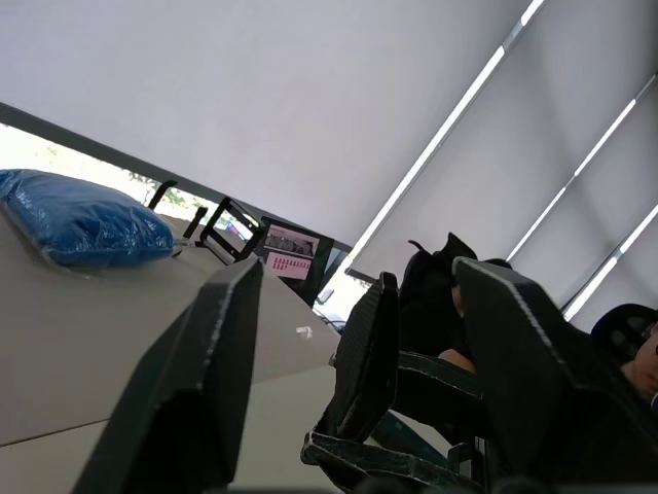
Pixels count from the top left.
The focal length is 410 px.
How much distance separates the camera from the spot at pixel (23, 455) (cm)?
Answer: The depth is 24.0 cm.
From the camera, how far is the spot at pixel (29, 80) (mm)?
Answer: Approximately 574 mm.
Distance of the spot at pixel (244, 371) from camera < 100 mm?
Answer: yes
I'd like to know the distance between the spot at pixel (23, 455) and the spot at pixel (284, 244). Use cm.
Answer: About 74.2 cm.
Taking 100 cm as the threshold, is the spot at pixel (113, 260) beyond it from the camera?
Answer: no
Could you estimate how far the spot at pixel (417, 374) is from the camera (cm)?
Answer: The camera is 15.0 cm from the spot at pixel (417, 374).
